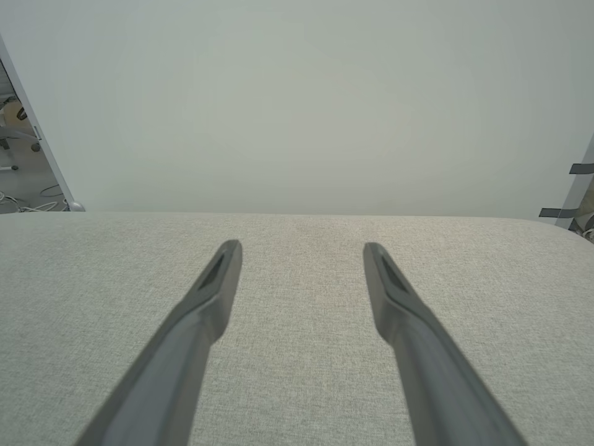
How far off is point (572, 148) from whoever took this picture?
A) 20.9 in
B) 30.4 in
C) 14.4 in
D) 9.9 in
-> A) 20.9 in
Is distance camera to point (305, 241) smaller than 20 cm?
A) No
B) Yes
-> A) No
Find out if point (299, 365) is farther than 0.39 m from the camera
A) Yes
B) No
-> B) No
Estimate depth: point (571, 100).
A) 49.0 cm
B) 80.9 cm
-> A) 49.0 cm
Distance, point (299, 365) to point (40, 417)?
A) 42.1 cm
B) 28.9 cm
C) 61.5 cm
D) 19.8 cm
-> D) 19.8 cm
